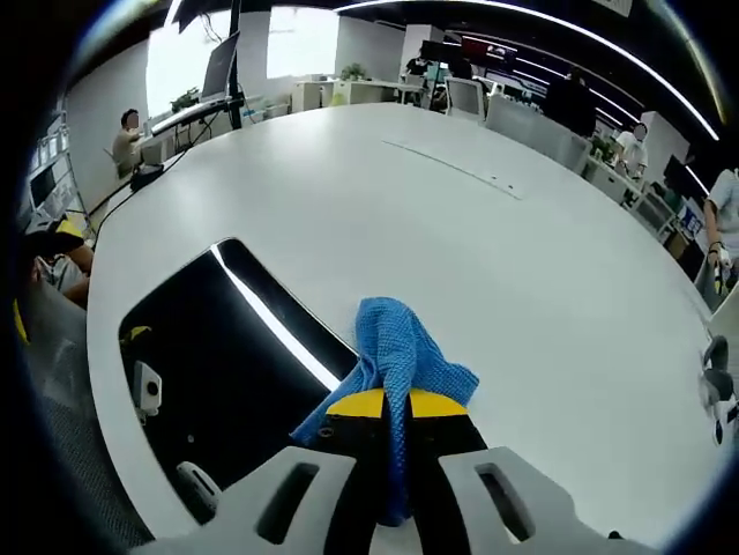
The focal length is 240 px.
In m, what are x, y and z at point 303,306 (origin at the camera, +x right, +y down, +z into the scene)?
(-0.055, 0.018, 0.159)

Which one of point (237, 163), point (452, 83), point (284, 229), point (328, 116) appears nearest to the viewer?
point (284, 229)

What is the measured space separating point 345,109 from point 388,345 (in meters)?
0.90

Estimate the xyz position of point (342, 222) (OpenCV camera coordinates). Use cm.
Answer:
(-4.0, -5.7, 23.3)

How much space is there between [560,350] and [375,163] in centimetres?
34.2

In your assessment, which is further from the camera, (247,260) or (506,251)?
(506,251)

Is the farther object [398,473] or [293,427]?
[293,427]

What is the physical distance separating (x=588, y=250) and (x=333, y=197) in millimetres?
373

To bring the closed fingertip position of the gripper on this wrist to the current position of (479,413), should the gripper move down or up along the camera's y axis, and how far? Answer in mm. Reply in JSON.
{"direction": "down", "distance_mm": 25}

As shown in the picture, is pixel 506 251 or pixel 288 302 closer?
pixel 288 302

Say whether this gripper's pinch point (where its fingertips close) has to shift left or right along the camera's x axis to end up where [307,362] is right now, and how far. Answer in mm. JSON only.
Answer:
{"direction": "left", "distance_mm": 56}

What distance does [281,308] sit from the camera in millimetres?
156

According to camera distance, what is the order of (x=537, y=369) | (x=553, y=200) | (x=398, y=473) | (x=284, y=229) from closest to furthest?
(x=398, y=473), (x=537, y=369), (x=284, y=229), (x=553, y=200)

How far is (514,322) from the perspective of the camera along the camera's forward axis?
0.17m

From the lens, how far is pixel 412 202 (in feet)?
0.90

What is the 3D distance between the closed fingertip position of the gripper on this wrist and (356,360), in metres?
0.03

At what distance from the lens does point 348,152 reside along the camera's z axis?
374mm

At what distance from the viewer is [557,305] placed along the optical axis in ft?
0.62

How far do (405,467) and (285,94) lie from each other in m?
5.28

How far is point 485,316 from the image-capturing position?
6.87 inches

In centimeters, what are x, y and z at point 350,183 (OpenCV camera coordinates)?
(-4.2, -12.5, 29.3)

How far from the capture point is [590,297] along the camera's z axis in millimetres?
203

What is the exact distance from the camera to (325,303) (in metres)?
0.17

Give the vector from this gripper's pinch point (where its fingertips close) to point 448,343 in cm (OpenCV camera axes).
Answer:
(3.2, -1.3, 2.9)

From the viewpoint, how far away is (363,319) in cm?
13.6

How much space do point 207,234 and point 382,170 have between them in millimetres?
249

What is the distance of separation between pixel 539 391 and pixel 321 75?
16.799 ft
